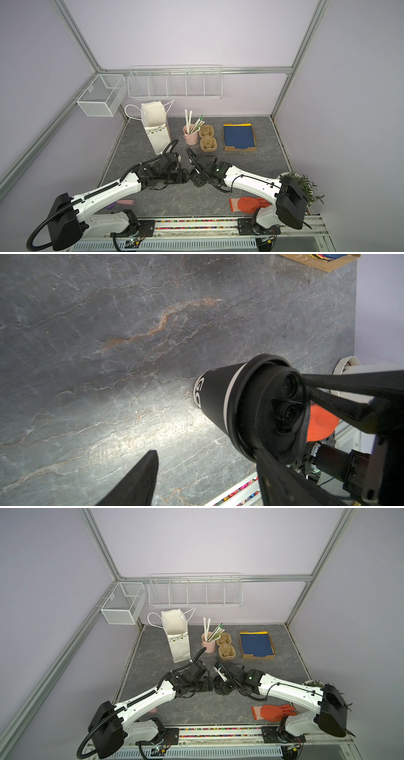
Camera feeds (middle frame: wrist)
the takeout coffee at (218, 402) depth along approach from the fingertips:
4 centimetres
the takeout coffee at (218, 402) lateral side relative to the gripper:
Right
